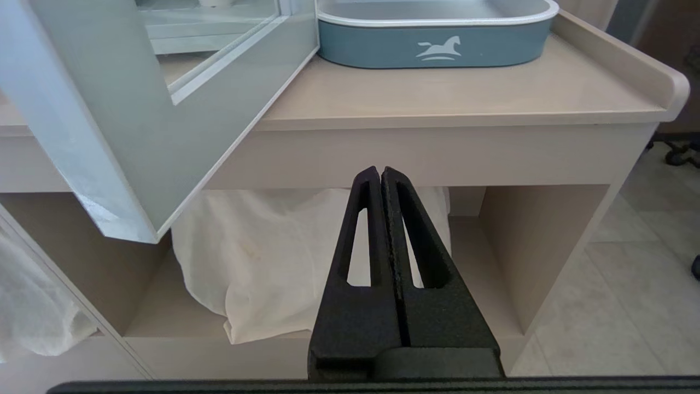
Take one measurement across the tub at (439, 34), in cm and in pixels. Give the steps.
Real size ~ 30.3 cm
Opposite edges: (319, 34), (548, 34)
Size in the image = 548 - 319 = 229 px
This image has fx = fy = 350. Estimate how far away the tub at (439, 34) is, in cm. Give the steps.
Distance = focal length * real size / size in the image = 350 * 30.3 / 229 = 46.3 cm
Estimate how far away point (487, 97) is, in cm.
39.6
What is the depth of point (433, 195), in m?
0.618
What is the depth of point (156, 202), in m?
0.214
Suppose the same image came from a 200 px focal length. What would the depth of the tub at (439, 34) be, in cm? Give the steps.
Distance = focal length * real size / size in the image = 200 * 30.3 / 229 = 26.5 cm
